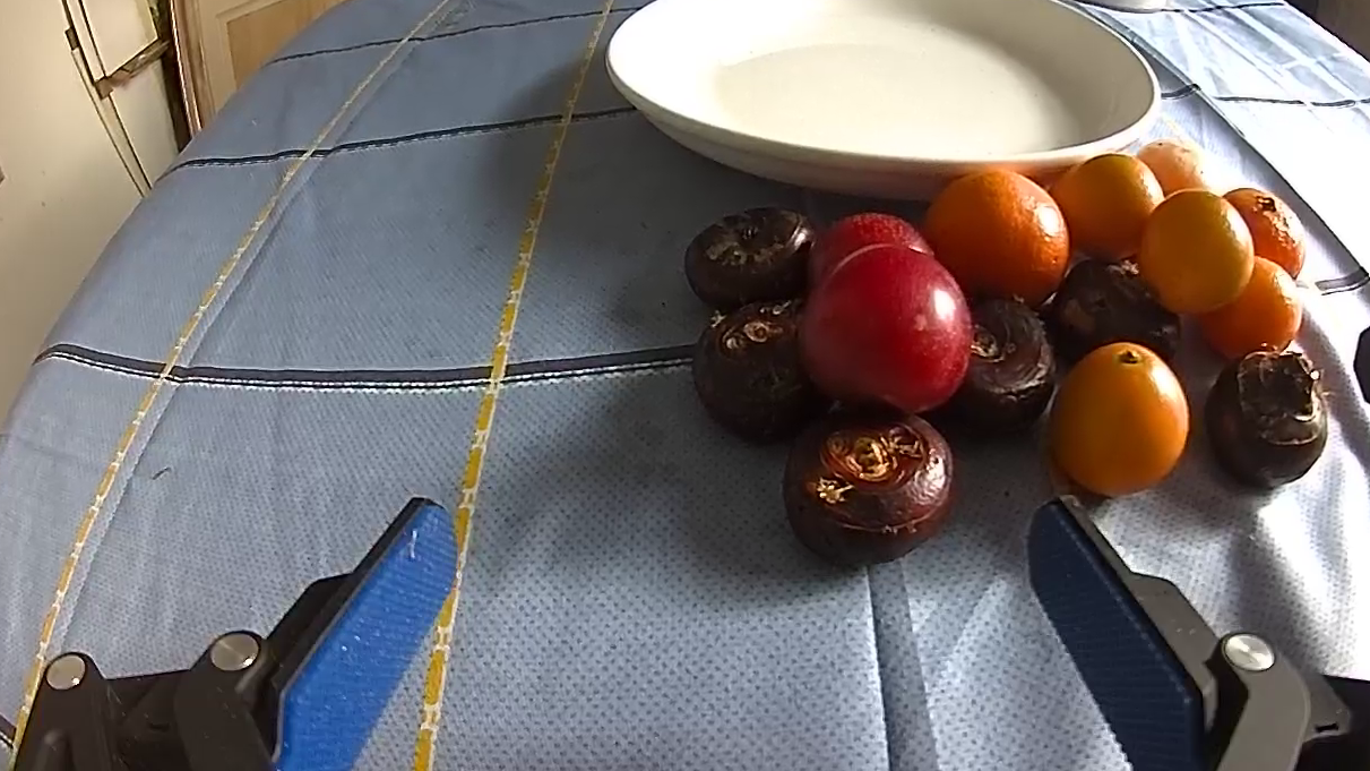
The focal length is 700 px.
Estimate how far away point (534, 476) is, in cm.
17.9
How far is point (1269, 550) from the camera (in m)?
0.139
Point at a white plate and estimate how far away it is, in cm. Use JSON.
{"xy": [860, 79], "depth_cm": 32.9}
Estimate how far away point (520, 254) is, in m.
0.253
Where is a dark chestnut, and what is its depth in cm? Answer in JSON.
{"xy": [866, 488], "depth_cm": 14.9}
